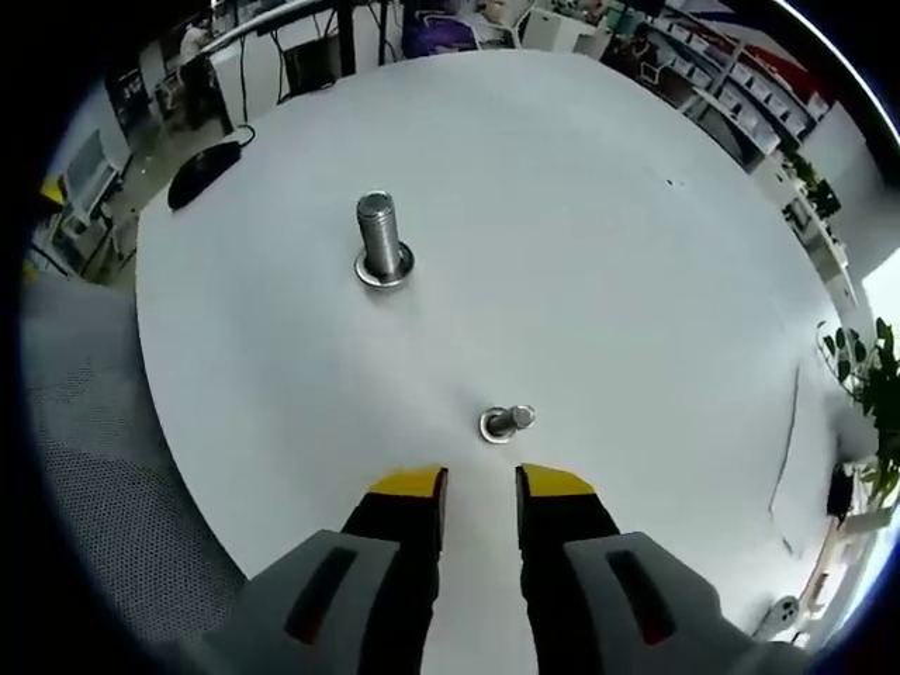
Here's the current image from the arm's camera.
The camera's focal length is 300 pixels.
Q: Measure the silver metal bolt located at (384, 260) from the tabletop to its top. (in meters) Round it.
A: 0.07 m
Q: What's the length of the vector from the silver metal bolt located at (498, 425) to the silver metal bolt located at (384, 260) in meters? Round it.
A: 0.11 m
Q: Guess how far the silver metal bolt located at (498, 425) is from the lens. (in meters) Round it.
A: 0.15 m
